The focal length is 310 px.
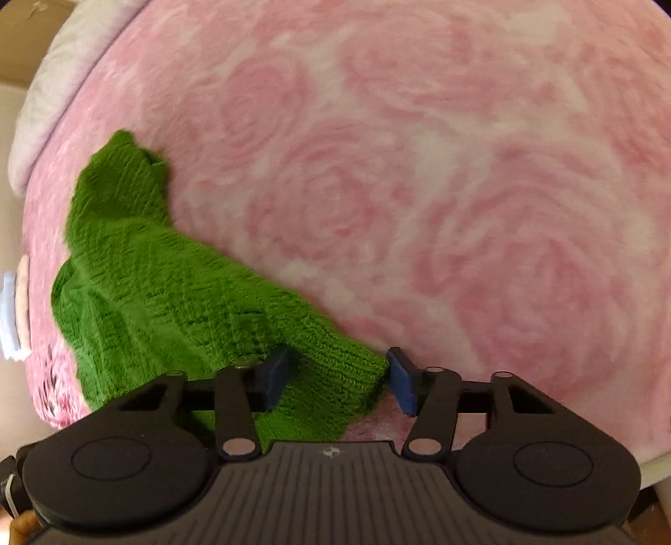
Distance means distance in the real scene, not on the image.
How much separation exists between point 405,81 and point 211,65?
223 millimetres

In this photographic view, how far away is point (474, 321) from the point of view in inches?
5.43

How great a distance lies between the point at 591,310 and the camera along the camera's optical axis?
0.11 metres

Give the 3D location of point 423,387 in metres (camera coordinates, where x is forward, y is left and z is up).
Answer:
(0.091, -0.029, -0.033)

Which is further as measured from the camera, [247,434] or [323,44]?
[323,44]

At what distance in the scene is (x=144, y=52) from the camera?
1.137 ft

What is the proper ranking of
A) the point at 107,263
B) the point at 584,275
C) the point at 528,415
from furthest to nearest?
the point at 107,263 → the point at 584,275 → the point at 528,415

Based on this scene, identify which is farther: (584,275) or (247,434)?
(584,275)

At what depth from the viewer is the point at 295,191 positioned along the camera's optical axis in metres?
0.19

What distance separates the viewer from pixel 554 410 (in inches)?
2.47

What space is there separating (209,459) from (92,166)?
284 mm

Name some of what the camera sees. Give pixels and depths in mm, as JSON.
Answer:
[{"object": "blanket", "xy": [461, 188], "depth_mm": 143}, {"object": "sweater", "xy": [167, 293], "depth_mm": 172}]

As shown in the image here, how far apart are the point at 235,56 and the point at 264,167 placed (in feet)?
0.50

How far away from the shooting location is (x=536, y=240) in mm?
125

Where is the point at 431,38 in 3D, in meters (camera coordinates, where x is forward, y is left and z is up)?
(0.149, -0.067, 0.162)

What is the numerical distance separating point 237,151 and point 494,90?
18.6cm

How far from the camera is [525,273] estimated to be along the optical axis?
0.417 feet

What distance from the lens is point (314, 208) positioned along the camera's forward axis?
183 millimetres
